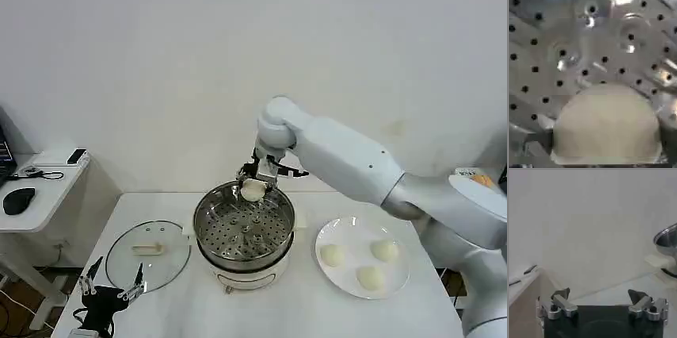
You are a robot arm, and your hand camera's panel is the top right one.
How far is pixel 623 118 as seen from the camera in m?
0.200

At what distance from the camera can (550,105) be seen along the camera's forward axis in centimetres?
32.7

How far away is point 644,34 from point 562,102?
111mm

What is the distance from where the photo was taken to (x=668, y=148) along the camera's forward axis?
184 millimetres

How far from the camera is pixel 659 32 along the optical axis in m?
0.326

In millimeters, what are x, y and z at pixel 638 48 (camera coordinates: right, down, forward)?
(48, -38, 327)

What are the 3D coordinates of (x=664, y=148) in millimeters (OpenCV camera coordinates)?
(44, 38, 192)

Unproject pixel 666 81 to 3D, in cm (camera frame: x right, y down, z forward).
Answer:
(8.2, -0.4, 34.8)

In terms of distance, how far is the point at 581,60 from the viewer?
1.043ft

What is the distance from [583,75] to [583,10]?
0.068 m

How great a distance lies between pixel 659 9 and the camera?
1.038ft

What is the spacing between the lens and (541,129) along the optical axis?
328mm

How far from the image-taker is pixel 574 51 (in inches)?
12.31

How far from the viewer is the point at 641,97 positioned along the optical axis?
214 mm
